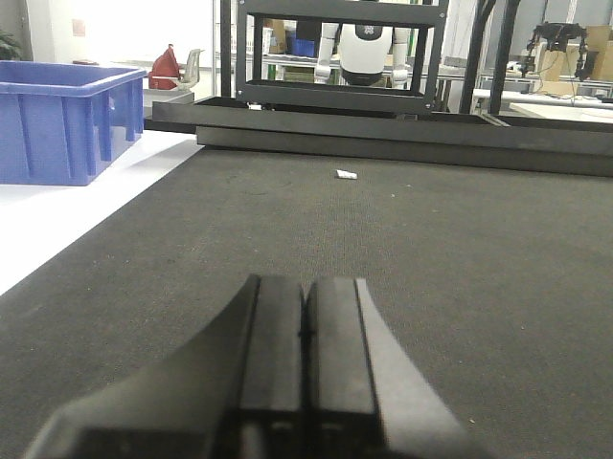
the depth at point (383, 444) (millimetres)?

The camera is 65 millimetres from point (383, 444).

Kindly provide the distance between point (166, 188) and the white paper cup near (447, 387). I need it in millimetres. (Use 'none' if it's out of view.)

none

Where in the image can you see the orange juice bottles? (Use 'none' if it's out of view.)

none

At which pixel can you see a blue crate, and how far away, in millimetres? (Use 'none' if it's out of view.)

(57, 119), 742 millimetres

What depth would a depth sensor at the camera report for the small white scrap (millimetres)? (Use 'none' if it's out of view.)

I'd estimate 792 millimetres.

